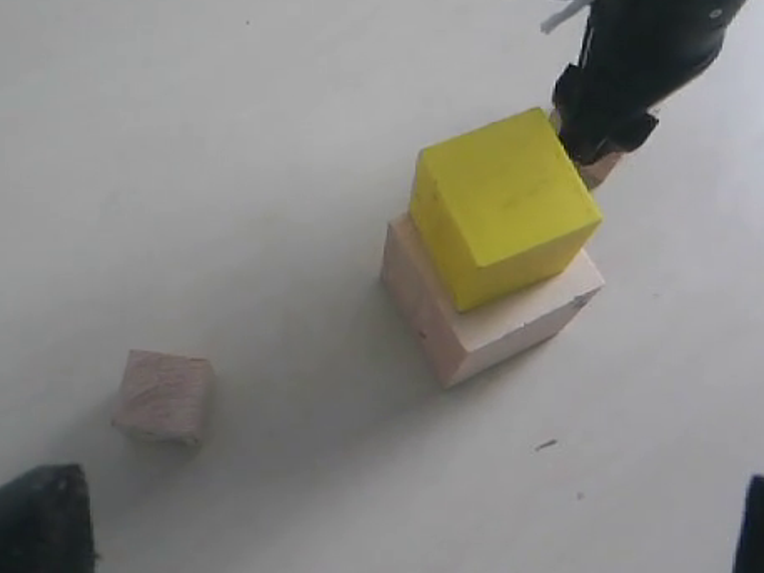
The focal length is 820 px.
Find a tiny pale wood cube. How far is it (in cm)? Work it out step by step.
Location: (165, 390)
Edge pixels: (120, 389), (207, 406)
Size in pixels = sqrt((207 - 120)**2 + (406 - 389)**2) = 89 px
True size ~ 4.2 cm
Distance from the camera = focal length * true size / size in pixels = 820 * 4.2 / 89 = 38.7 cm
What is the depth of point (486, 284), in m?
0.363
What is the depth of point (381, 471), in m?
0.442
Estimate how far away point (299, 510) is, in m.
0.431
